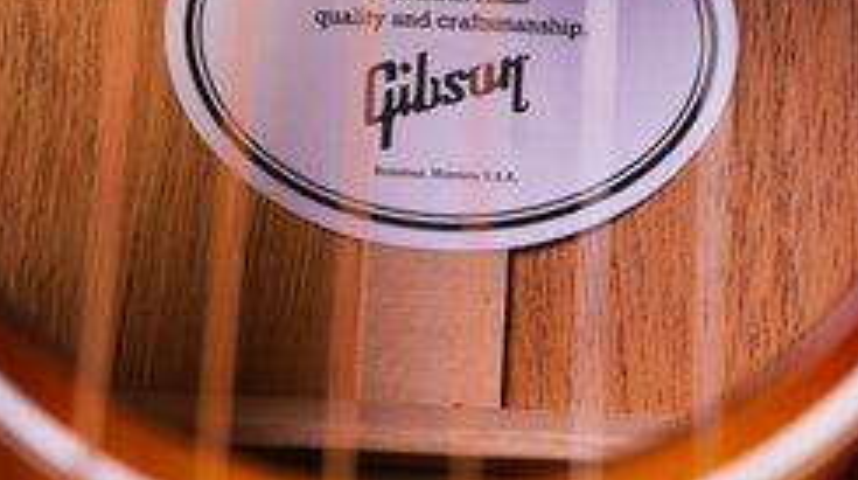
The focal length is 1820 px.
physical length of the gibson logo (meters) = 0.02
